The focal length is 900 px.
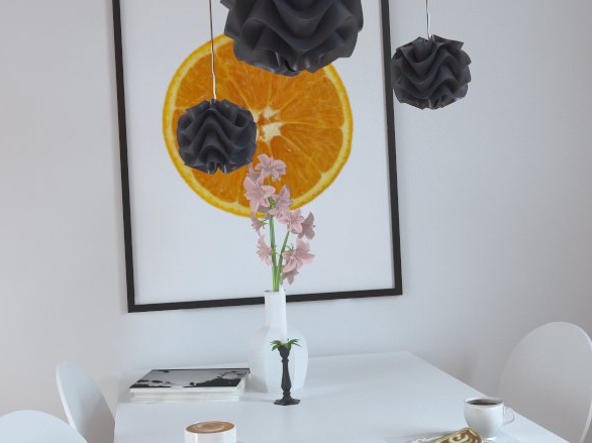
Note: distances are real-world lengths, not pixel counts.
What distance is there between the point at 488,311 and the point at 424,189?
41 centimetres

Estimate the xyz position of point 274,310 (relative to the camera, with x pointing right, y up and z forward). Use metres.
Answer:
(-0.05, -0.22, 2.19)

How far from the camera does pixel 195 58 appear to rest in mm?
2533

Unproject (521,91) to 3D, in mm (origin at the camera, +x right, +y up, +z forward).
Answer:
(676, 392, 2722)

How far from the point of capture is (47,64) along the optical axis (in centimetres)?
247

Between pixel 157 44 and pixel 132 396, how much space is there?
997 millimetres

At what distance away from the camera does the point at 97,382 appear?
2.52 meters

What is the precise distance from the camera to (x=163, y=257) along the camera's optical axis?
8.31ft

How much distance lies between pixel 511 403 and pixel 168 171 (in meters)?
1.16

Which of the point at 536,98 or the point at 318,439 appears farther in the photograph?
the point at 536,98

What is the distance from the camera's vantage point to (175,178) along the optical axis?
253 cm

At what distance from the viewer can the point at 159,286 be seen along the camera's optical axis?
2532 mm

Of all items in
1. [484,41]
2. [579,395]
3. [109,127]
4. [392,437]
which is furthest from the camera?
[484,41]

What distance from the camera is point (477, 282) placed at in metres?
2.71

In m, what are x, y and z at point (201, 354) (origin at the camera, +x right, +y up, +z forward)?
(-0.27, -0.38, 2.57)

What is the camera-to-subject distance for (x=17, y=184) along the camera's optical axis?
2464 millimetres

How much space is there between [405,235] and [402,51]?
0.85 metres

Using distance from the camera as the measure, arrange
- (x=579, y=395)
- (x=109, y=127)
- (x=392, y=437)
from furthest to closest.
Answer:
(x=109, y=127) → (x=579, y=395) → (x=392, y=437)

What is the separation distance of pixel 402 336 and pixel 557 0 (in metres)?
1.11

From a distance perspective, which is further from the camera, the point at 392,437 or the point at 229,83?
the point at 229,83

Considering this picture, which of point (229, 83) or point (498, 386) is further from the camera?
point (498, 386)

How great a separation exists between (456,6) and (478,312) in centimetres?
91

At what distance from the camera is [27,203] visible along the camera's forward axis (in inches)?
97.2
